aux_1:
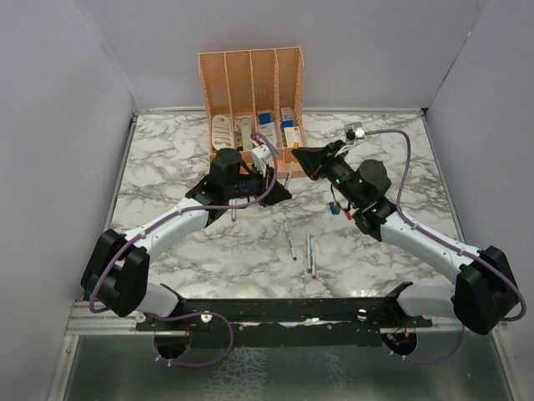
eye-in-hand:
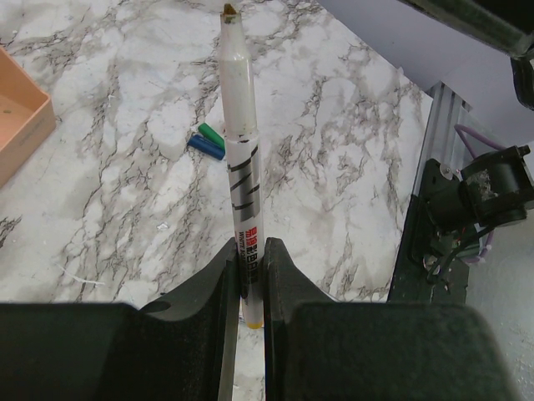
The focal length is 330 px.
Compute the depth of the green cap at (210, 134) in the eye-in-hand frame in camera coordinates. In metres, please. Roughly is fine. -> It's roughly 0.37 m from the lens.
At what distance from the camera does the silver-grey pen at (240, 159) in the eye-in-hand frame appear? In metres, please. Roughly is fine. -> Looks like 0.09 m.
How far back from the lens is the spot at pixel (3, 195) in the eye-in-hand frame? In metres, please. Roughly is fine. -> The spot at pixel (3, 195) in the eye-in-hand frame sits about 0.27 m away.
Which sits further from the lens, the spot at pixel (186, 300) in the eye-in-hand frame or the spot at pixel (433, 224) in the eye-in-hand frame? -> The more distant is the spot at pixel (433, 224) in the eye-in-hand frame.
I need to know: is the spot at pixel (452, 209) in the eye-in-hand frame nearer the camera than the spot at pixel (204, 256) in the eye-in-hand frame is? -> Nope.
